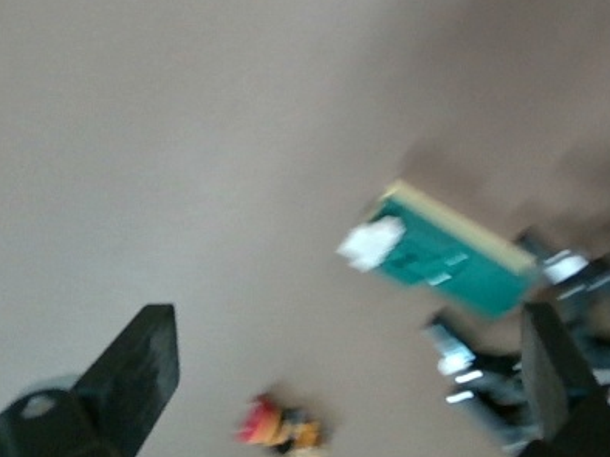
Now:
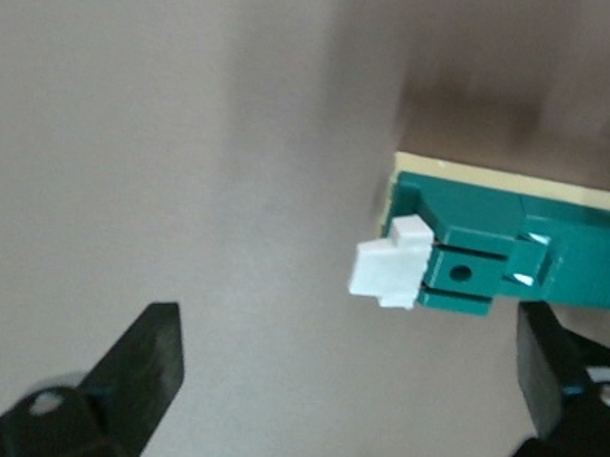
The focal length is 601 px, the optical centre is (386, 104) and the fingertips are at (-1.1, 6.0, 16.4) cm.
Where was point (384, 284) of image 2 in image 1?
[357, 253]
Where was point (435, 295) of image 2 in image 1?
[386, 268]
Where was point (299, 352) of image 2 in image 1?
[288, 277]
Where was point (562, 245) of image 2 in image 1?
[469, 264]
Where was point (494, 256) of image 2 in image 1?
[430, 256]
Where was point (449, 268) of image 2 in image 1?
[402, 254]
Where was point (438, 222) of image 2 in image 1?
[406, 226]
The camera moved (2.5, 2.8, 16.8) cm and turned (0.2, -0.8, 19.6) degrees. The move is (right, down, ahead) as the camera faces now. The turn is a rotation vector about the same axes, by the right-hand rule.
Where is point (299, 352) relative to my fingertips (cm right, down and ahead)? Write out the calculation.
In image 1: (288, 277)
Lens distortion: small
Without the rotation = (288, 277) rotated by (-0.2, 0.8, -19.6) degrees = (360, 300)
Disparity in x = 360 - 299 = 61 px
Pixels from centre = 360 - 386 = -26 px
Depth = (focal length * move right - pixels from centre * move ahead) / disparity = (601 * 2.5 - (-26) * 16.8) / 61 = (1502.5 - (-436.8)) / 61 = 1939.3 / 61 = 31.8 cm
Right of the camera = (x - centre x) * depth / focal length = (299 - 386) * 31.8 / 601 = -4.6 cm
Down from the camera = (y - centre y) * depth / focal length = (352 - 104) * 31.8 / 601 = 13.1 cm
From the fingertips = (right, down, depth) - fingertips = (-4.6, 13.1, 31.8) - (-1.1, 6.0, 16.4) = (-3.5, 7.1, 15.4) cm
Between the fingers? no
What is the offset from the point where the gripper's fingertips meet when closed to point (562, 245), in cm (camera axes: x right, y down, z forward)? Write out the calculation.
In image 1: (469, 264)
Lens distortion: small
Without the rotation = (469, 264) rotated by (-0.2, 0.8, -19.6) degrees = (527, 228)
Disparity in x = 527 - 562 = -35 px
Pixels from centre = 527 - 386 = 141 px
Depth = (focal length * move right - pixels from centre * move ahead) / disparity = (601 * 2.5 - 141 * 16.8) / (-35) = (1502.5 - 2368.8) / (-35) = -866.3 / (-35) = 24.8 cm
Right of the camera = (x - centre x) * depth / focal length = (562 - 386) * 24.8 / 601 = 7.3 cm
Down from the camera = (y - centre y) * depth / focal length = (245 - 104) * 24.8 / 601 = 5.8 cm
From the fingertips = (right, down, depth) - fingertips = (7.3, 5.8, 24.8) - (-1.1, 6.0, 16.4) = (8.4, -0.2, 8.4) cm
Between the fingers? no
